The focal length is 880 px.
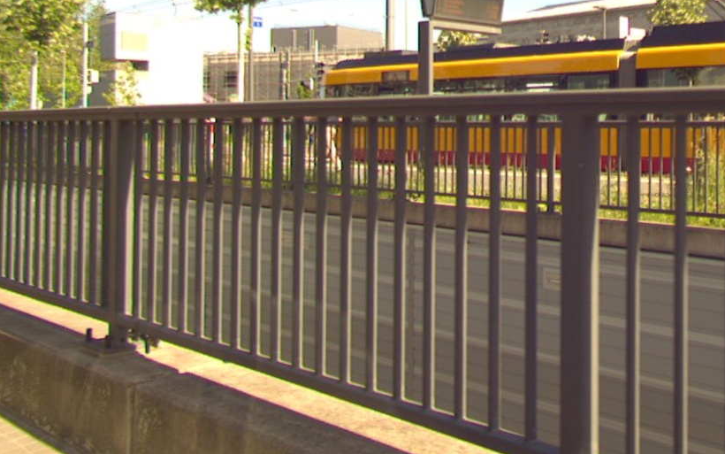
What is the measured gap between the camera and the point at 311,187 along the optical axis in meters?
14.0

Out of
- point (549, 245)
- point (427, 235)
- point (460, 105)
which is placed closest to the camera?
point (460, 105)

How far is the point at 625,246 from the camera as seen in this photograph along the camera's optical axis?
8.57 m

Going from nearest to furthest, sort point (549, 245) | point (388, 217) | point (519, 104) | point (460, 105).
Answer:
point (519, 104), point (460, 105), point (549, 245), point (388, 217)

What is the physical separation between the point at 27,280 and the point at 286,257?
989 cm

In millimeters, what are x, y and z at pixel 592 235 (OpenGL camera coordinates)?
(2356, -113, -8893)

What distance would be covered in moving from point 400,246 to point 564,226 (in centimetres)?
251

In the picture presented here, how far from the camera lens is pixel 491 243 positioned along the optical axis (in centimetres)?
996

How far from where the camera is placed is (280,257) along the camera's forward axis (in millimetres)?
13156

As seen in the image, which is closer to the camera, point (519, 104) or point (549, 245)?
point (519, 104)

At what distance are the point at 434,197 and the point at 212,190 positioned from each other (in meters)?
5.05

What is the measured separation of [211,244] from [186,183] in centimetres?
232

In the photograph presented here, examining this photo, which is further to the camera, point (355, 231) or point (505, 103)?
point (355, 231)

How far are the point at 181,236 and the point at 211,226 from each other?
0.99 metres

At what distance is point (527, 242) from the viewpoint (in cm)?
951

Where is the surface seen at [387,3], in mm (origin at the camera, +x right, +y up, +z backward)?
(1024, 9196, -37212)

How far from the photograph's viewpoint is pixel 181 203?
15.5 m

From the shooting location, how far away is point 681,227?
8821 millimetres

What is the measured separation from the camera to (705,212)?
8.60m

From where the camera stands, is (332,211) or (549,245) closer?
(549,245)

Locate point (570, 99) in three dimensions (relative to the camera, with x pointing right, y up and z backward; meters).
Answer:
(0.45, 0.26, -1.86)

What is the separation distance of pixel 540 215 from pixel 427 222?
141cm

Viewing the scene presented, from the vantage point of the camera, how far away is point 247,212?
13902 mm
